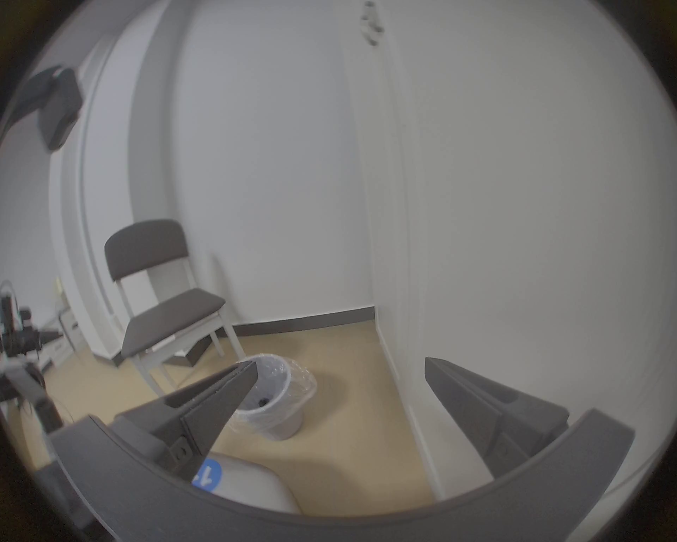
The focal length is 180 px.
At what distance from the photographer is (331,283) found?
0.990 m

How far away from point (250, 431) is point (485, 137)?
0.713 m

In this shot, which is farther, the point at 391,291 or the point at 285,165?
the point at 285,165

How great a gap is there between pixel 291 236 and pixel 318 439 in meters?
0.865

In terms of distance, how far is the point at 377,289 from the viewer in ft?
2.199

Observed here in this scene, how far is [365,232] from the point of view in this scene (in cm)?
90.7

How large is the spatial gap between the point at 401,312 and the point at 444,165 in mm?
329

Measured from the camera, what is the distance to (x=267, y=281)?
968 mm

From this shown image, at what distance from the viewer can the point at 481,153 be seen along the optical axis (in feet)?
0.387

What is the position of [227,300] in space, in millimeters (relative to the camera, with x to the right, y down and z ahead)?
(-665, 173, 991)

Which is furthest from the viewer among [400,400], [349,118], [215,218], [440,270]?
[215,218]

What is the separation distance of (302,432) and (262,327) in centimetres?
68.9

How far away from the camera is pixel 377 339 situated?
35.75 inches

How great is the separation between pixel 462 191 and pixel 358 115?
0.512 metres

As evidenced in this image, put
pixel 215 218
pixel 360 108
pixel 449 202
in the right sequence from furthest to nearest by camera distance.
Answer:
pixel 215 218 → pixel 360 108 → pixel 449 202

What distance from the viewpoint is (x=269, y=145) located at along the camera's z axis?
2.448 ft

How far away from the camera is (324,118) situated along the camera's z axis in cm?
71.6

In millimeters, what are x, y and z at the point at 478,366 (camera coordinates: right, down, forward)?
(164, 111, 166)

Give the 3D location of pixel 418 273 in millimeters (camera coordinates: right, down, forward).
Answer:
(139, 4, 303)

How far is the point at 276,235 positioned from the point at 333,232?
11.27 inches

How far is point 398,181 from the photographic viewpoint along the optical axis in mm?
310

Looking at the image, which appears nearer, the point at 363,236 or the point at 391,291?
the point at 391,291

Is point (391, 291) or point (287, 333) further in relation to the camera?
point (287, 333)
